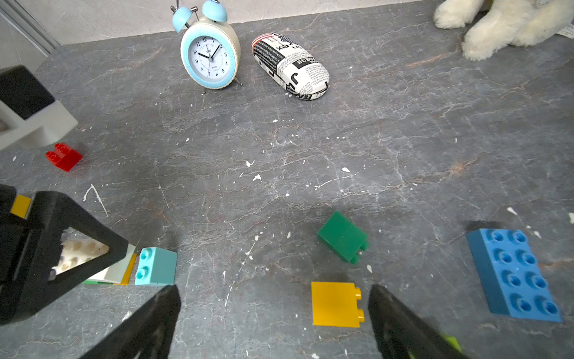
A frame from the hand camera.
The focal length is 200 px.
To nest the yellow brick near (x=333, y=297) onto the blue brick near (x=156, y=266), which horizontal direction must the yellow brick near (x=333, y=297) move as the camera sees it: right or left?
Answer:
Left.
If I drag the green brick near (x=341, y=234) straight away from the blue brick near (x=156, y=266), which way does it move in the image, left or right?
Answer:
Right.
